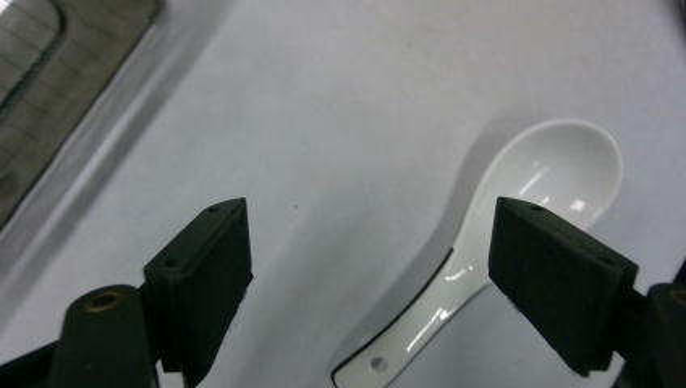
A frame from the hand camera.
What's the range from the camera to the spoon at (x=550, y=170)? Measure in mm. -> 143 mm
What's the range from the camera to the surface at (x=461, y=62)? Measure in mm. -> 150 mm
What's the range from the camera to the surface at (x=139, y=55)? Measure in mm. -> 148 mm
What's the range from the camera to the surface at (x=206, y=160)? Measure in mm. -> 144 mm
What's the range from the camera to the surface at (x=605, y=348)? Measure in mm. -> 66 mm
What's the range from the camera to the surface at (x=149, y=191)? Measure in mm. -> 143 mm
